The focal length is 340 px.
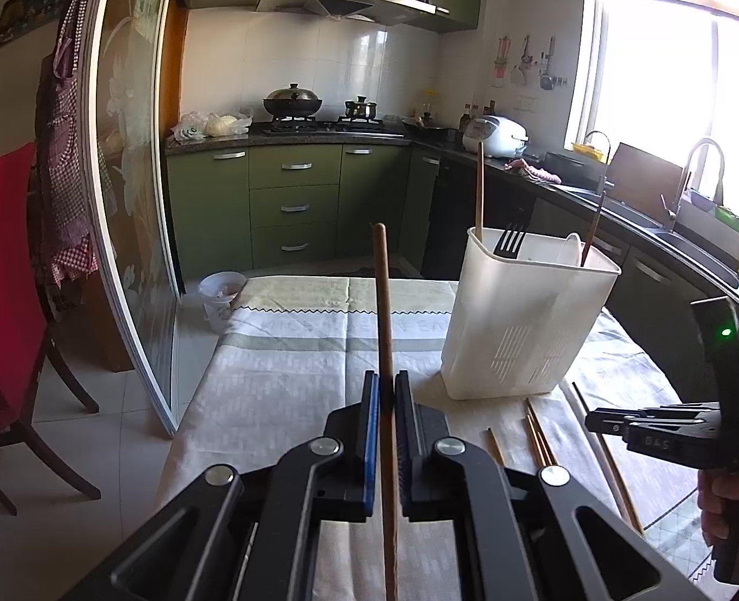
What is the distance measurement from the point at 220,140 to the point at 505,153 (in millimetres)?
1345

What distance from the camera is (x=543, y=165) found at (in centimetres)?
132.7

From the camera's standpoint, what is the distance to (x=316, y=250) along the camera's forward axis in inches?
72.74

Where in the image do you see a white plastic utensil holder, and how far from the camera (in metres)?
(524, 325), 0.261 metres

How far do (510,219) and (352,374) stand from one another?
3.548 feet

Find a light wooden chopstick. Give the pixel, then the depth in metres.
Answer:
[479, 188], 0.264 metres

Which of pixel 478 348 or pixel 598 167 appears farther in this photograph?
pixel 598 167

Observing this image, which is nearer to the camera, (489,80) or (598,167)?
(598,167)

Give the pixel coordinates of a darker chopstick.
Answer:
(593, 226)

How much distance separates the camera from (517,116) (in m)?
1.588

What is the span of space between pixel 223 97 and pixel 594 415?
2.161 meters

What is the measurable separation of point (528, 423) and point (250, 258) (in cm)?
166.4

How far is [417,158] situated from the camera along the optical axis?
166.3 cm

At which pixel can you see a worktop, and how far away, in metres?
[288, 357], 0.350 metres

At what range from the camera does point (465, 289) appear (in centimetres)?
27.2

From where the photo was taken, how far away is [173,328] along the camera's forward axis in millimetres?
1325

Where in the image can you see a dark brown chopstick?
(384, 325)

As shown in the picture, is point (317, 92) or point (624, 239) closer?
point (624, 239)

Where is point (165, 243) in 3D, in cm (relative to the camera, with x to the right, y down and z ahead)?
(-95.5, -26.4, 134.1)

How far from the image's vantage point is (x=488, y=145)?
1394mm

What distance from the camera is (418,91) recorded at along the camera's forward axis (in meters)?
2.053

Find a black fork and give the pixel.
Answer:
(512, 240)

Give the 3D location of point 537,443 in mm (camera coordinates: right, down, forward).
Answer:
(157, 135, 267)
